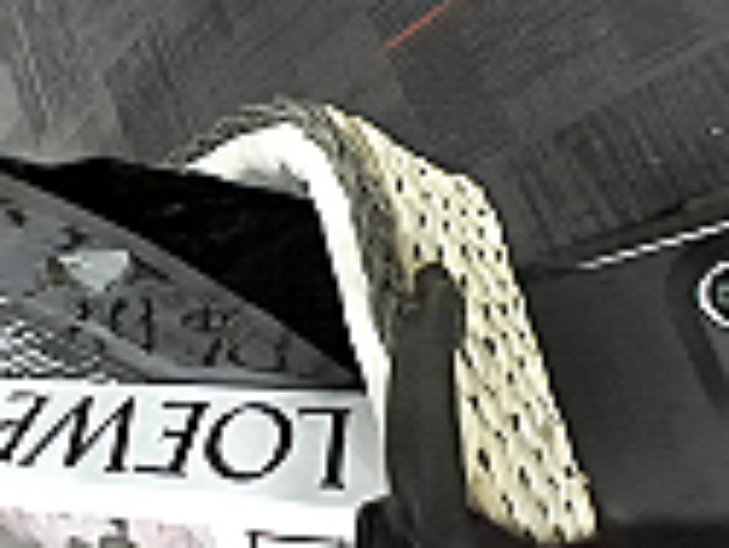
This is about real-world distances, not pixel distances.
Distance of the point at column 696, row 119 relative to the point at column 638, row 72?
About 90 mm.
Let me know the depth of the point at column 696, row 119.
About 639 mm.
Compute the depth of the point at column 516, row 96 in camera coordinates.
About 735 mm.
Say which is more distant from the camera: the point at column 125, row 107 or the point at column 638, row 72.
The point at column 125, row 107.
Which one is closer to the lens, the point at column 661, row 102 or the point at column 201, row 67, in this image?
The point at column 661, row 102.
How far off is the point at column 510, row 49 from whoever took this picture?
About 734 mm.
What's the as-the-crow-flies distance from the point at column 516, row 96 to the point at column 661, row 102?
About 178 mm.
